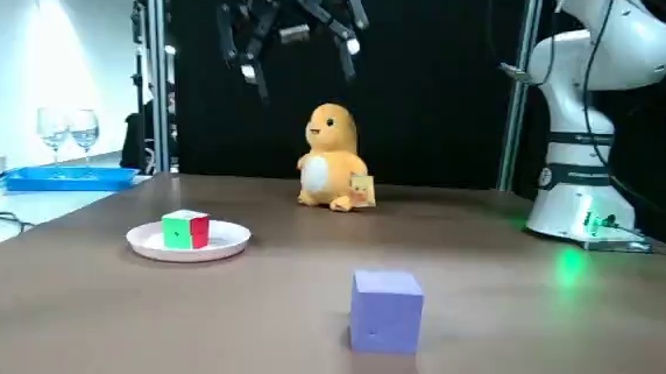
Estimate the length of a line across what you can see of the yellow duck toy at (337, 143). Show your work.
Physical size ~ 21.8 cm
Endpoints: (324, 204), (345, 110)
Size in the image = sqrt((345 - 324)**2 + (204 - 110)**2) = 96 px
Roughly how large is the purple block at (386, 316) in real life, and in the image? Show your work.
Physical size ~ 7.9 cm
Endpoints: (385, 352), (388, 271)
Size in the image = sqrt((388 - 385)**2 + (352 - 271)**2) = 81 px
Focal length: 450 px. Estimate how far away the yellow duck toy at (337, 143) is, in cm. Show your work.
Depth = focal length * physical size / size in the image = 450 * 21.8 / 96 = 102.2 cm
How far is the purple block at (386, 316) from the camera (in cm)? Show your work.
Depth = focal length * physical size / size in the image = 450 * 7.9 / 81 = 43.9 cm
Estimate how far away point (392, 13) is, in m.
1.39
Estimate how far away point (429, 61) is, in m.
1.43
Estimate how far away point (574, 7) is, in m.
0.82
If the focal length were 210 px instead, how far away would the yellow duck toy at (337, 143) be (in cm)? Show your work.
Depth = focal length * physical size / size in the image = 210 * 21.8 / 96 = 47.7 cm
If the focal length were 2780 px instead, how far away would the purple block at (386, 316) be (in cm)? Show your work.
Depth = focal length * physical size / size in the image = 2780 * 7.9 / 81 = 271.1 cm
